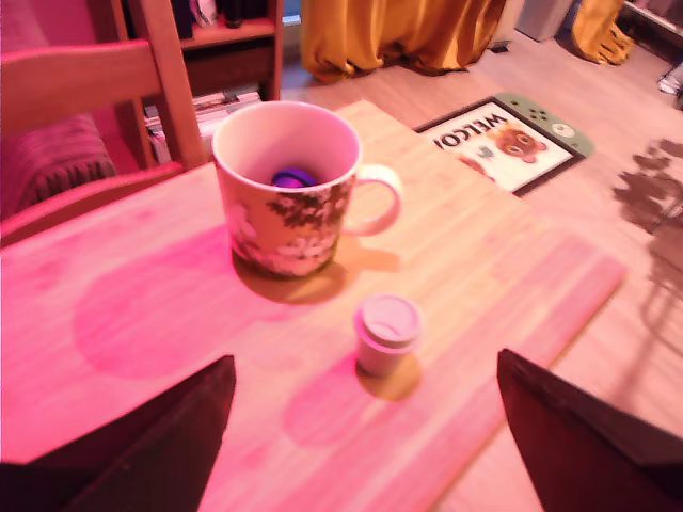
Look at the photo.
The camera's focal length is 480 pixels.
more distant of the welcome mat located at (501, 133) / the cup located at (286, 191): The welcome mat.
the capsule located at (386, 334) z distance from camera: 234 mm.
dist the cup located at (286, 191) to the welcome mat located at (501, 133): 1678 mm.
range to the point at (552, 398): 97 mm.
nearer to lens (the point at (189, 214) / the point at (623, 147)): The point at (189, 214).
the point at (234, 305) minus the point at (76, 468) depth: 213 mm.
